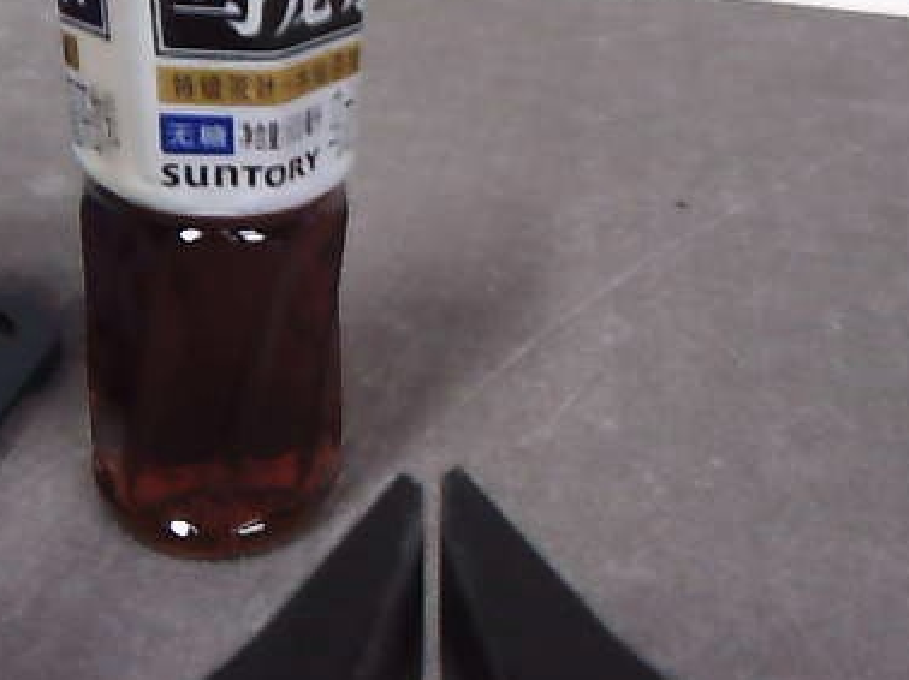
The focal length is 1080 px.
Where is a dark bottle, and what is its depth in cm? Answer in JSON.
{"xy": [217, 130], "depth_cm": 20.2}
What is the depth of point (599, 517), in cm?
29.4
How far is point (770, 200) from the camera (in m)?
0.459
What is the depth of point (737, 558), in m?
0.285
